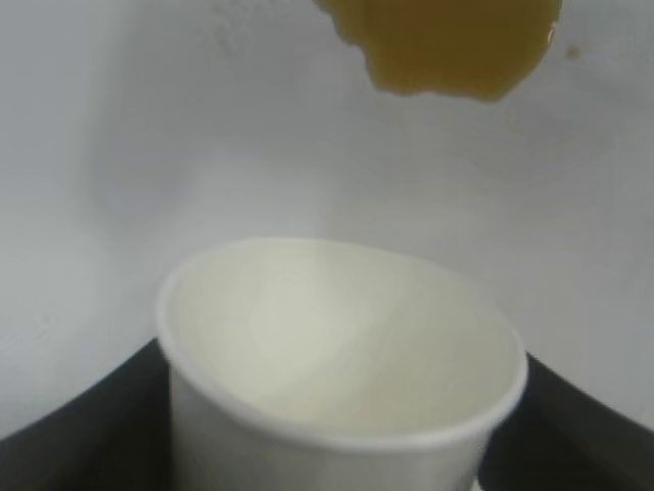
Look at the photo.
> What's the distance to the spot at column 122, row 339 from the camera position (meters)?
0.139 meters
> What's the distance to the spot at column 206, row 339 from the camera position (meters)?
0.120 meters
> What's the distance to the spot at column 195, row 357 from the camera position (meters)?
0.113 meters
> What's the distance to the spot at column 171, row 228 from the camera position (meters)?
0.137 meters
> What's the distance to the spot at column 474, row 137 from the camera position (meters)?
0.128 meters
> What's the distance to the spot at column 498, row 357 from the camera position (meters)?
0.100 meters
